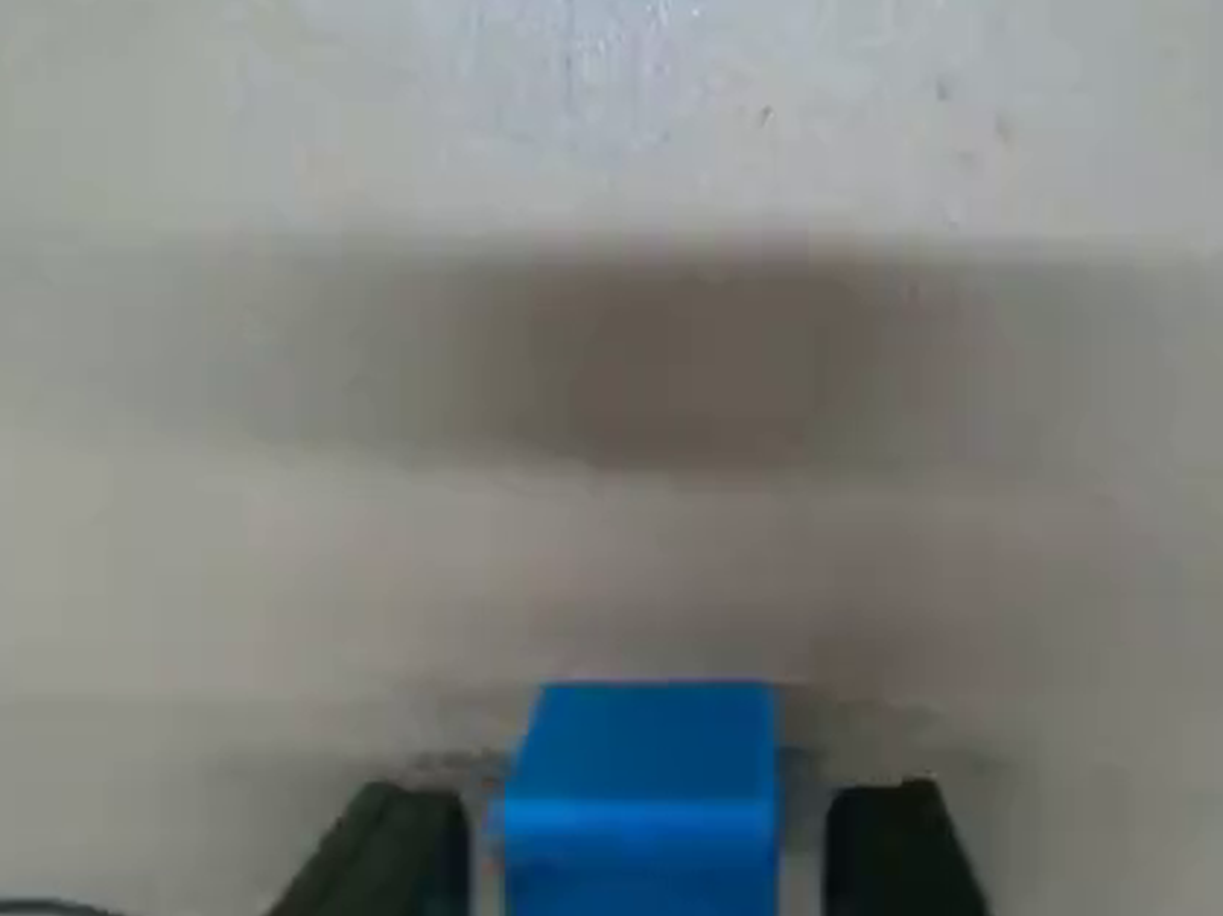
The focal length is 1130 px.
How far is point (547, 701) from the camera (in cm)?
16.4
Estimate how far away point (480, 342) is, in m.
0.157
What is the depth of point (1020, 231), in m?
0.152
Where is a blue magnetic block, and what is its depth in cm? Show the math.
Position in the image: (643, 859)
Opposite edges: (503, 860), (777, 860)
Apparent size = 777 - 503 = 274 px
Physical size ≈ 3.4 cm
Distance = focal length * physical size / apparent size = 1130 * 3.4 / 274 = 14.0 cm
